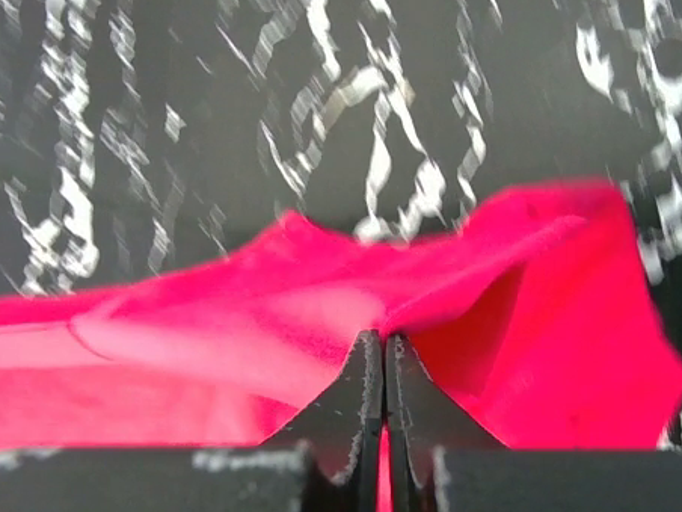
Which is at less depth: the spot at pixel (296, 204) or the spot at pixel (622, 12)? the spot at pixel (622, 12)
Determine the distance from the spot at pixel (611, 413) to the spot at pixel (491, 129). approximately 5.1 inches
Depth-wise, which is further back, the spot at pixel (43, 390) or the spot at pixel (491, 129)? the spot at pixel (43, 390)
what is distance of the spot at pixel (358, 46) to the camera approximately 11.6 inches
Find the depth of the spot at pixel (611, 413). approximately 8.3 inches
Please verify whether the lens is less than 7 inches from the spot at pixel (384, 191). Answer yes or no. no
